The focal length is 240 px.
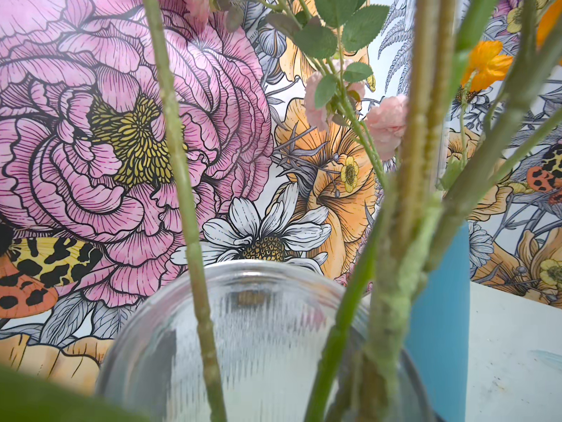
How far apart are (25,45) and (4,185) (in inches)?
4.49

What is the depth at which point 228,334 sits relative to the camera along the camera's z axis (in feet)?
0.39

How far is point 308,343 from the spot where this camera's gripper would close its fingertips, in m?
0.04

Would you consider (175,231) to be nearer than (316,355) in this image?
No

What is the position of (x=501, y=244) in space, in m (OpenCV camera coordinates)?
(0.521, 0.073, 0.632)

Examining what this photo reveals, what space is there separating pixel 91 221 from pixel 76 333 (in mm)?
110

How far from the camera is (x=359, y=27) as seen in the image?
0.21 metres

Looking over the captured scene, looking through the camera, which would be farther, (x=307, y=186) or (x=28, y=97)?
(x=307, y=186)

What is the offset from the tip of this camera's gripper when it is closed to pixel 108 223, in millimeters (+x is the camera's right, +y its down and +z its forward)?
(-170, -35, 135)

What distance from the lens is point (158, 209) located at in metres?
0.26

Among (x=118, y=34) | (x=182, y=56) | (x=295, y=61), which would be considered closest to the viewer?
(x=118, y=34)

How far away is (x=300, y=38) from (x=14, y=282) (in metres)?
0.34

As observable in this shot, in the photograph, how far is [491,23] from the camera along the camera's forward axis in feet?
1.92

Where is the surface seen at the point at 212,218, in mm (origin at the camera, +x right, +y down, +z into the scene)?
(-92, 9, 306)

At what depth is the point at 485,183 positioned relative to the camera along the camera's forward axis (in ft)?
0.23

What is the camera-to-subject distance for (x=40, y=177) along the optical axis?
191mm

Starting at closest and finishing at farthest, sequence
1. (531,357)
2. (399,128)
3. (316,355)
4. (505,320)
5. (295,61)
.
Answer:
1. (316,355)
2. (399,128)
3. (295,61)
4. (531,357)
5. (505,320)

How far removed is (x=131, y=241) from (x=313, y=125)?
247mm

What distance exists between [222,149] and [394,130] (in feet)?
0.69

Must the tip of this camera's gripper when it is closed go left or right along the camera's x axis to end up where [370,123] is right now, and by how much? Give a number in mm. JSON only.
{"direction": "right", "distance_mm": 121}

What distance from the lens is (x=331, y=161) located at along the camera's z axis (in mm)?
445

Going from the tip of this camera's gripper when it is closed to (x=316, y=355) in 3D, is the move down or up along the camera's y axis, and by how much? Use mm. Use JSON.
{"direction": "down", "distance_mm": 18}

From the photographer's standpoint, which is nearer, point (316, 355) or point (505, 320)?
point (316, 355)

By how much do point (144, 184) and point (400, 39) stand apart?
60.6 cm

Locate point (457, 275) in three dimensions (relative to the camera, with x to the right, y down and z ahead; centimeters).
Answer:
(15.9, 5.5, 23.7)

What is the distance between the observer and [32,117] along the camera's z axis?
182mm

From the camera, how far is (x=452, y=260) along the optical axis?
0.23 metres
